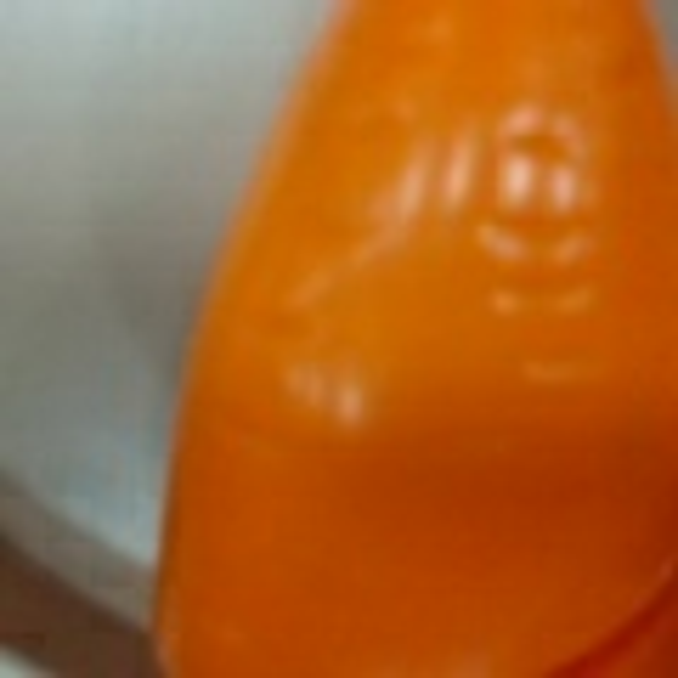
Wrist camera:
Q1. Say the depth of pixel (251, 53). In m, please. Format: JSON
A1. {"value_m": 0.064}

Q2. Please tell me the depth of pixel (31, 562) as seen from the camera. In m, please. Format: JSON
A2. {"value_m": 0.079}

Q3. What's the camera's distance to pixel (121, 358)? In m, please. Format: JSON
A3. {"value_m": 0.074}

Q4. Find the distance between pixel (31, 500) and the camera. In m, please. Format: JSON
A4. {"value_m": 0.077}

